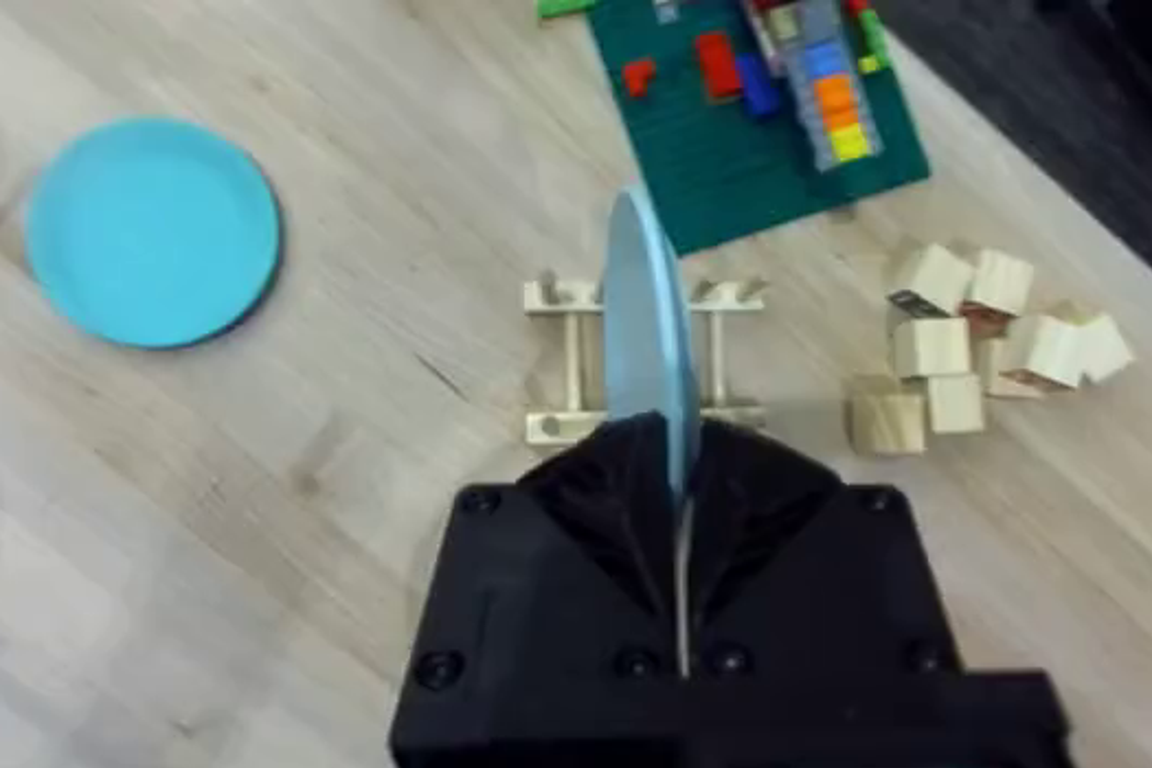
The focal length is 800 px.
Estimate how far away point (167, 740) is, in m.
0.390
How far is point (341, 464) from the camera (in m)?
0.409
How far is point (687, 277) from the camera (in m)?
0.442
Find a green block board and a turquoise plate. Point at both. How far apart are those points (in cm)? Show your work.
Green block board: pixel (755, 130), depth ≈ 44.8 cm
Turquoise plate: pixel (152, 231), depth ≈ 39.9 cm
Difference in the image plane ≈ 31.2 cm
Depth difference = 44.8 − 39.9 = 4.9 cm
Total distance = √(difference in the image plane² + depth difference²) = √(31.2² + 4.9²) = 31.6 cm
